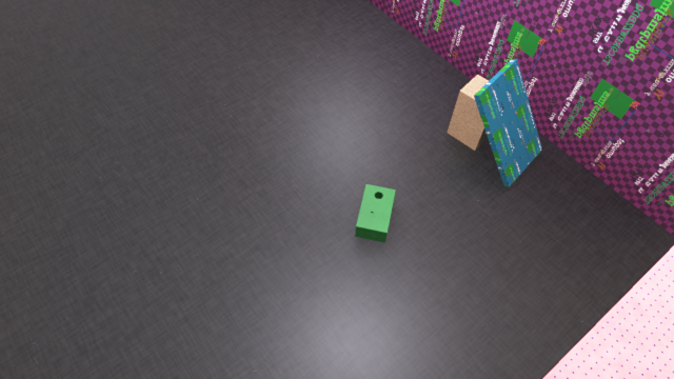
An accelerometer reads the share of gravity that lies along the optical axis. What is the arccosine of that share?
33 degrees
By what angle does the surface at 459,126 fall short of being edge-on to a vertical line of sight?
0 degrees
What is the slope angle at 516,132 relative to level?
54 degrees
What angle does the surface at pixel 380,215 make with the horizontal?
0 degrees
